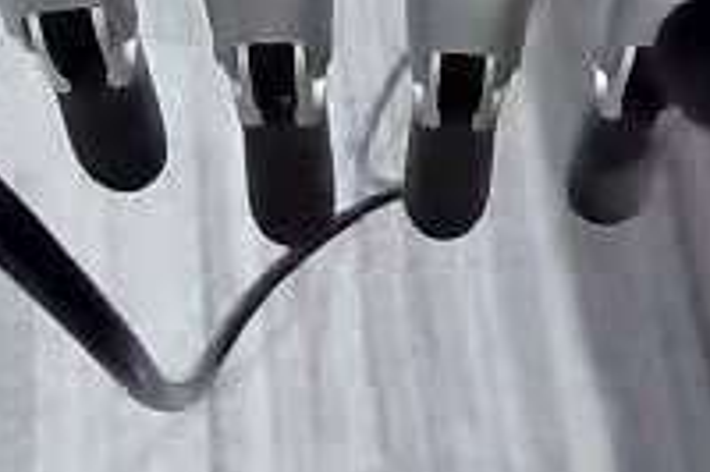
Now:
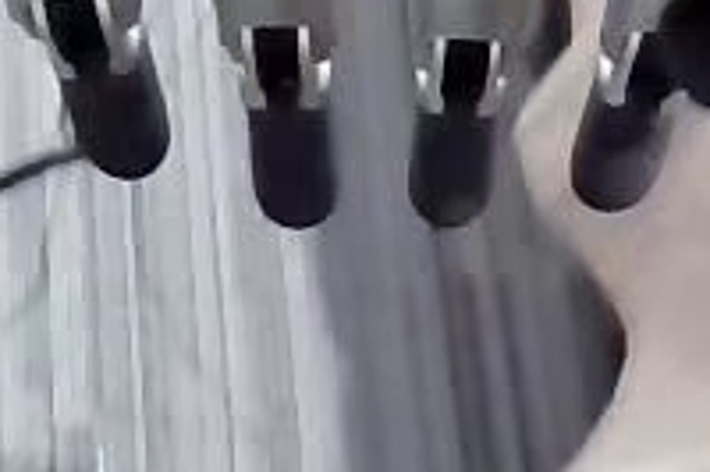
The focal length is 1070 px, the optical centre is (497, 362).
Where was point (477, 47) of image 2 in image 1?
on the gripper
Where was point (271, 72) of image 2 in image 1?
on the gripper
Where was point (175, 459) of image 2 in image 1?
out of view
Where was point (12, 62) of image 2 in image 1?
hidden
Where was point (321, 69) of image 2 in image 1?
on the gripper
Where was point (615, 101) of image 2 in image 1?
on the gripper
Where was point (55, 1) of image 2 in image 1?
on the gripper
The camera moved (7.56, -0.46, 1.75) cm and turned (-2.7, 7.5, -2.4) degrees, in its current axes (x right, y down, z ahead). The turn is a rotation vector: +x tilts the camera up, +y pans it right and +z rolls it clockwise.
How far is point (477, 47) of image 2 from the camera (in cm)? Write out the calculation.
Match in image 1: it moves with the camera, so can't triangulate
Estimated depth ≈ 15.1 cm
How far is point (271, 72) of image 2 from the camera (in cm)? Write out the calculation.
Match in image 1: it moves with the camera, so can't triangulate
Estimated depth ≈ 16.0 cm
